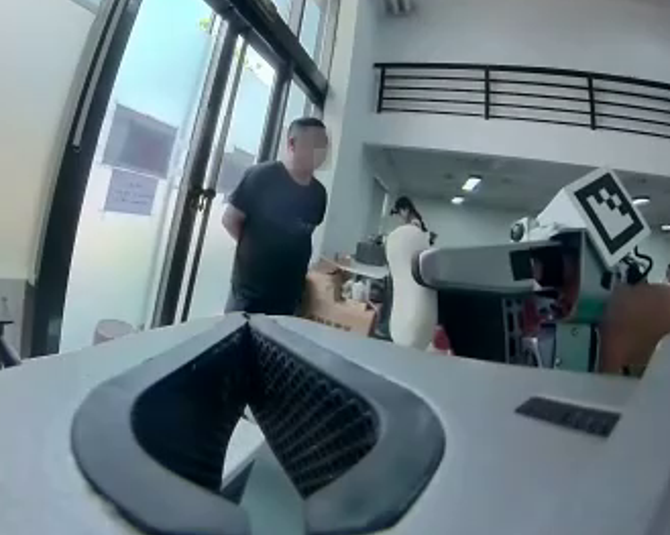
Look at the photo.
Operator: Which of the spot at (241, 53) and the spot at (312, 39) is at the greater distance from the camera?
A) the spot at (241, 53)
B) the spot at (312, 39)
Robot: B
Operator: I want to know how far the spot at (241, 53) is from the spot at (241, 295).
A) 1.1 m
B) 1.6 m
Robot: B
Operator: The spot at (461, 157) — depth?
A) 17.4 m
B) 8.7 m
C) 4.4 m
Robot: C
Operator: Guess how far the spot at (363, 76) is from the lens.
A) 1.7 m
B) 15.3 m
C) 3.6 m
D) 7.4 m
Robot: C
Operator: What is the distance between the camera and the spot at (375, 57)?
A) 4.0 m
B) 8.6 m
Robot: A
